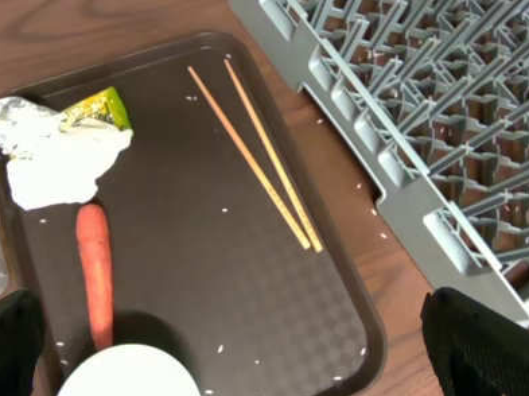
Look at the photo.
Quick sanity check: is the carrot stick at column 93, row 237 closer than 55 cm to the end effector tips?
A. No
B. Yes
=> B.
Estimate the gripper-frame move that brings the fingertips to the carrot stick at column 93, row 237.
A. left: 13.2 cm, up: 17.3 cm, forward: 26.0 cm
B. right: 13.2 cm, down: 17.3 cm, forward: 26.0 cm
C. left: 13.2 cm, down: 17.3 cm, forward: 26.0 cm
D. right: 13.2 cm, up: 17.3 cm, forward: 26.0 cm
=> C.
